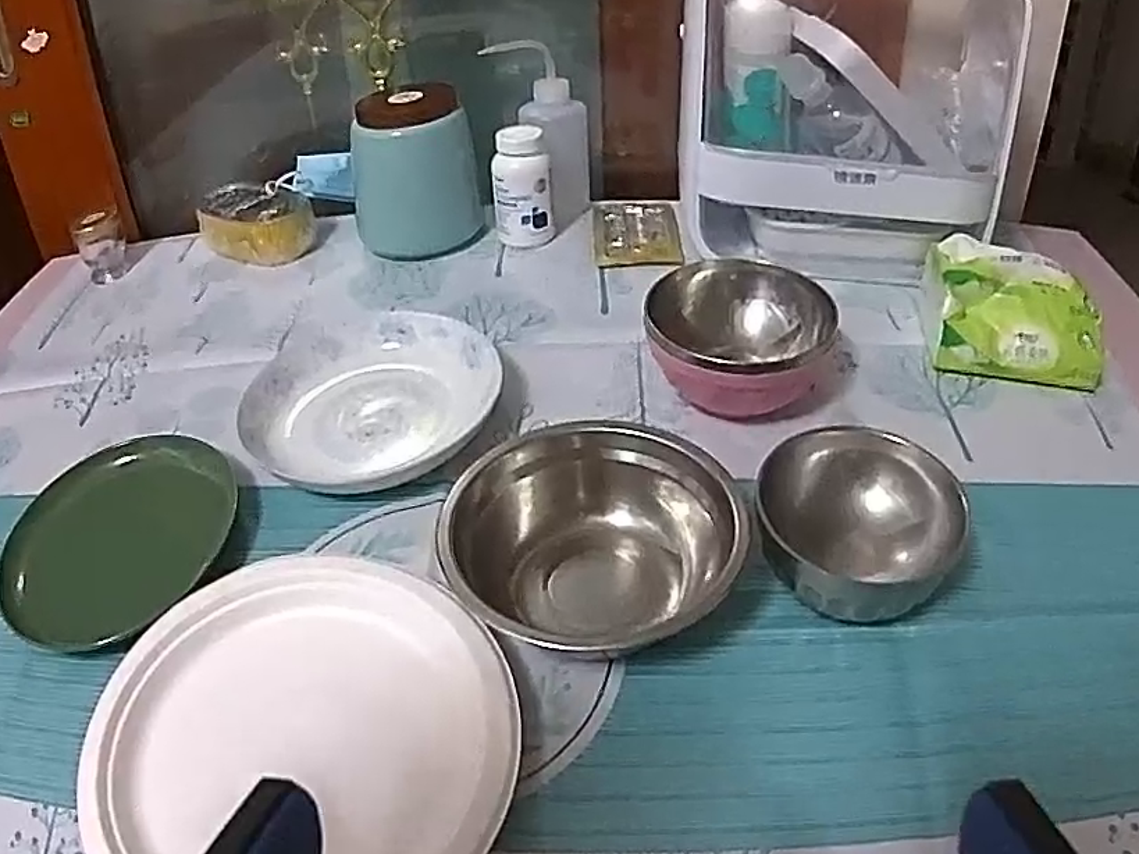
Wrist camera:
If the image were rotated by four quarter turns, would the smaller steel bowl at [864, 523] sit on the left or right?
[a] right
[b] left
a

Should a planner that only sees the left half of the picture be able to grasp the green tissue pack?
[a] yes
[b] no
b

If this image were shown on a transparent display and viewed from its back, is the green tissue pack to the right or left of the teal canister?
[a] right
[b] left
b

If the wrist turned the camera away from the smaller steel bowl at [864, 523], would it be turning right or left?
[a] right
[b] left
b

